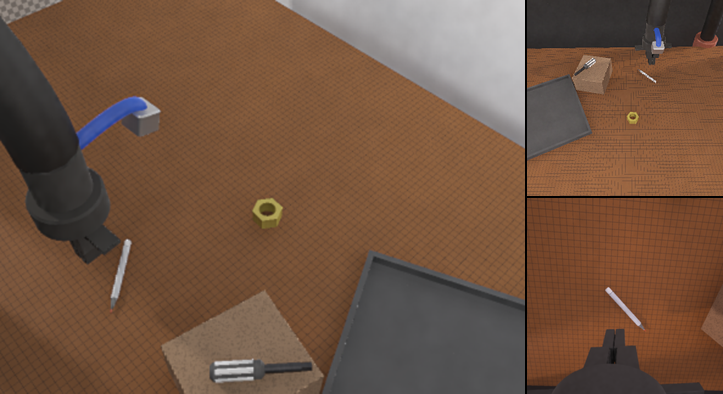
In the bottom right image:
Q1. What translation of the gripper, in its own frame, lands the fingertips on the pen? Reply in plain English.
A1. Your fingertips get to the pen if you move the hand 1.2 cm to the right, 2.2 cm up and 4.5 cm forward.

